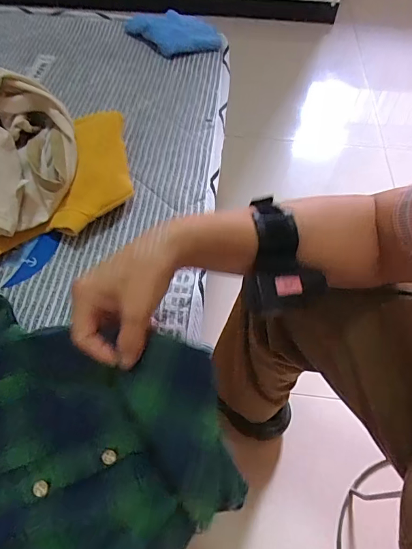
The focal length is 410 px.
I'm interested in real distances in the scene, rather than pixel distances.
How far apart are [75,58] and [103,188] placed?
0.37 meters

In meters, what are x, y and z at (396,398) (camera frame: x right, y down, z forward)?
(0.204, 0.133, 0.462)

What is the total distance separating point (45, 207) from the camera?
1.491 feet

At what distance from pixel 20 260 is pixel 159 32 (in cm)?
51.2

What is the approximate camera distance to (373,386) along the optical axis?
1.514ft

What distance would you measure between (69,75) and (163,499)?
0.64 m

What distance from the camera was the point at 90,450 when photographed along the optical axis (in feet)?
1.12

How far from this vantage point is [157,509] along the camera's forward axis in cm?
31.9

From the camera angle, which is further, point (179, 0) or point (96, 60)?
point (179, 0)

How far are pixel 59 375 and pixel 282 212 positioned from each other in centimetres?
23.8

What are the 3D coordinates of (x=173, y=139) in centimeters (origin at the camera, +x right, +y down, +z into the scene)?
(-4.5, -18.8, 57.0)

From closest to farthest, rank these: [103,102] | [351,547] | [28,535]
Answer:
[28,535], [103,102], [351,547]

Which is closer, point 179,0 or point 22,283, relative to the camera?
point 22,283

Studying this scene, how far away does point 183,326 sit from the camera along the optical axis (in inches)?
16.39

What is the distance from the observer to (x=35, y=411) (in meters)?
0.35

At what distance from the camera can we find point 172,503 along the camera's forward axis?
32.4 centimetres

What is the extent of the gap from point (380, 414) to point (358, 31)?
2.14 m

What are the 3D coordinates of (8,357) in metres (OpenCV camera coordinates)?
(-0.172, 0.072, 0.350)

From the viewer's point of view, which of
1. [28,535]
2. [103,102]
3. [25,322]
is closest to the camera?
[28,535]

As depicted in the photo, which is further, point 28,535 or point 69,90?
point 69,90

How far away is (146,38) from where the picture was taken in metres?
0.72

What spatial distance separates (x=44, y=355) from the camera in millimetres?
351
